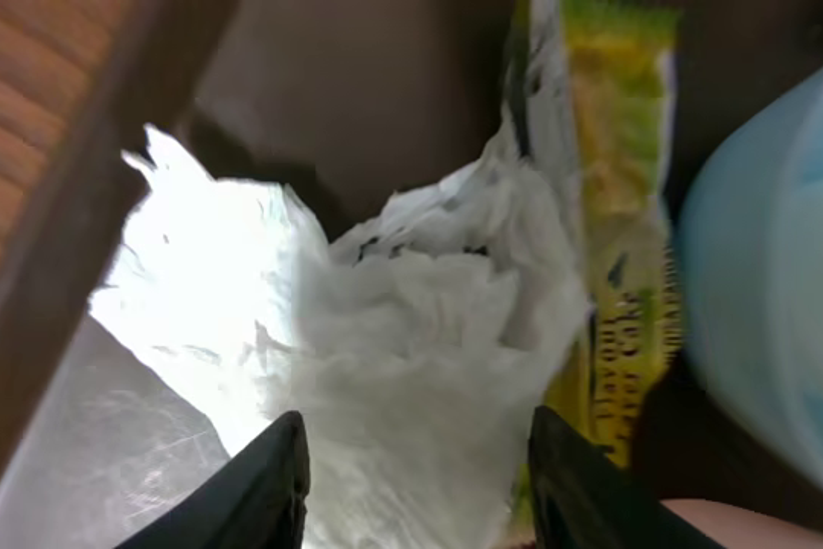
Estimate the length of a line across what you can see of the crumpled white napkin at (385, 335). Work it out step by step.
Actual span ≈ 10.0 cm
Opposite edges: (118, 338), (577, 334)
Span in pixels = sqrt((577 - 118)^2 + (338 - 334)^2) = 459 px
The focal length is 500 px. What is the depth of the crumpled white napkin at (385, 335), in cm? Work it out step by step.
Depth = focal length * actual span / span in pixels = 500 * 10.0 / 459 = 10.9 cm
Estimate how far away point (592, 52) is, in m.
0.112
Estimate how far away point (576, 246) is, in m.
0.108
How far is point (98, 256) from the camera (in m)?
0.119
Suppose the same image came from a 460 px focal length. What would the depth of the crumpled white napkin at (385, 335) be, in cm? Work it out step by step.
Depth = focal length * actual span / span in pixels = 460 * 10.0 / 459 = 10.0 cm
